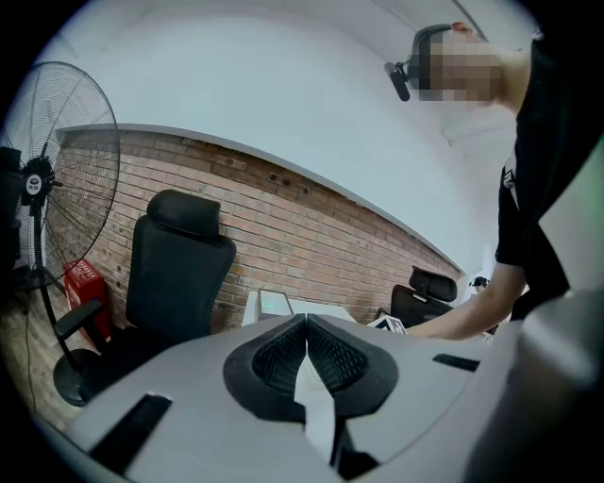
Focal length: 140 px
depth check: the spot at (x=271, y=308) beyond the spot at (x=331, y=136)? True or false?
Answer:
False
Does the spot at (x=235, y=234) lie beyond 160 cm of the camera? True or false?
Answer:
False
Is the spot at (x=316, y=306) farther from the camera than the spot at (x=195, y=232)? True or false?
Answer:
True
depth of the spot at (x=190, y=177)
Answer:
Approximately 60.0 cm
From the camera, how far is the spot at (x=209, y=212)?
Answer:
Approximately 53.2 cm
